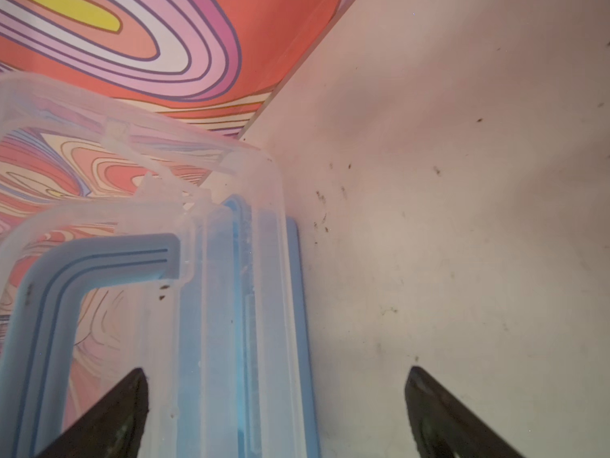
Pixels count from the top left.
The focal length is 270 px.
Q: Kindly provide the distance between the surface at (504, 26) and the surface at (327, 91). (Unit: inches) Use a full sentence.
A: A string stretched from the surface at (504, 26) to the surface at (327, 91) would measure 5.4 inches.
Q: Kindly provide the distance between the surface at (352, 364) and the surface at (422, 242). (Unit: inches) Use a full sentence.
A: A string stretched from the surface at (352, 364) to the surface at (422, 242) would measure 3.9 inches.
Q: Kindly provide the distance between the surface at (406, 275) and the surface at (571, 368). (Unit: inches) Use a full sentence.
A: A string stretched from the surface at (406, 275) to the surface at (571, 368) would measure 3.1 inches.
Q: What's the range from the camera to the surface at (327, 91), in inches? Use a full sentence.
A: Judging by eye, the surface at (327, 91) is 10.6 inches from the camera.
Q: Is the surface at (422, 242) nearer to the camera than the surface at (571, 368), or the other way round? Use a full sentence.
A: Comparing how far the surface at (571, 368) and the surface at (422, 242) are from the camera, the nearer is the surface at (571, 368).
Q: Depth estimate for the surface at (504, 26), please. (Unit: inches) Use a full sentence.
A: From the lens, the surface at (504, 26) is about 6.6 inches away.
